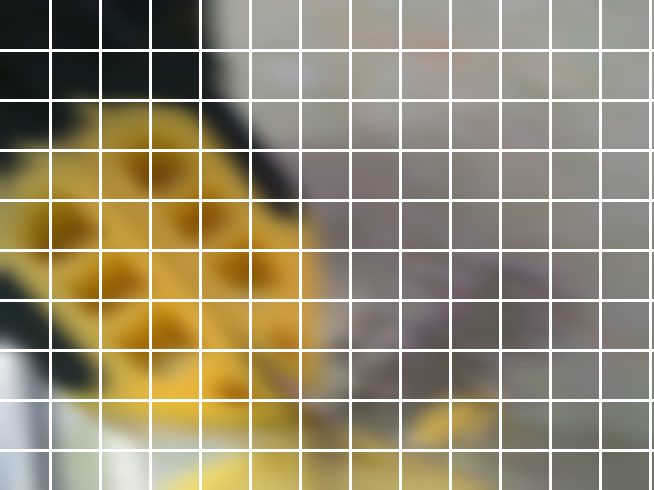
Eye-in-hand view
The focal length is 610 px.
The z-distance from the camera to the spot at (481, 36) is 40.0 centimetres.
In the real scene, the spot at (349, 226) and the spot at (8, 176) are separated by 24.9 centimetres, point to point.
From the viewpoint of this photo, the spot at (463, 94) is 37.4 centimetres away.
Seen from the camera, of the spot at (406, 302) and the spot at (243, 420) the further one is the spot at (406, 302).
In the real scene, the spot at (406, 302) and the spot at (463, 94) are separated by 14.7 centimetres, point to point.
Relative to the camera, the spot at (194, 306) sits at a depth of 9.9 centimetres.
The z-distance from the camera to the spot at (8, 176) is 9.2 centimetres.
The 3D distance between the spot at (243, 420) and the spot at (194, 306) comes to 2.0 centimetres.
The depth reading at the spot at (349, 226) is 33.4 centimetres.
